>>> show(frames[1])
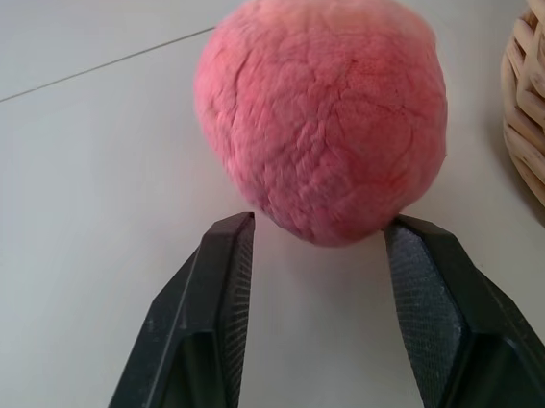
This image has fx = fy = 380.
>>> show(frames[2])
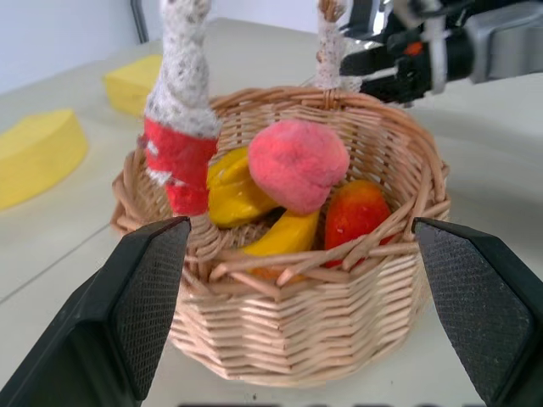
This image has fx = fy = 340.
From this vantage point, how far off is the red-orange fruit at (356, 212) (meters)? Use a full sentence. The red-orange fruit at (356, 212) is at a depth of 0.226 m.
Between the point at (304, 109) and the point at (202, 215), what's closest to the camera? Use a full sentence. Looking at the point at (304, 109) and the point at (202, 215), what sits nearer the lens is the point at (202, 215).
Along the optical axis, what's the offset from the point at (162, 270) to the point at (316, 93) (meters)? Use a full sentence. The additional distance from the camera to the point at (316, 93), beyond the point at (162, 270), is 0.186 m.
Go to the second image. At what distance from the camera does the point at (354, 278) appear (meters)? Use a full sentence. The camera sees the point at (354, 278) at a depth of 0.142 m.
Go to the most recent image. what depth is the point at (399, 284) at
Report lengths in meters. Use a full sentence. In camera coordinates, the point at (399, 284) has a depth of 0.168 m.
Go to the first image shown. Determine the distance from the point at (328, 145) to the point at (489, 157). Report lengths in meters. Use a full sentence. The segment joining the point at (328, 145) and the point at (489, 157) has a length of 0.084 m.
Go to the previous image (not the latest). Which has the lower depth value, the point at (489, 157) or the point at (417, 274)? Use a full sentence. Of the point at (489, 157) and the point at (417, 274), the lower depth value goes to the point at (417, 274).
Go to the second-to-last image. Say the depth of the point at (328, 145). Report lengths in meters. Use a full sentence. The distance from the camera to the point at (328, 145) is 0.076 m.
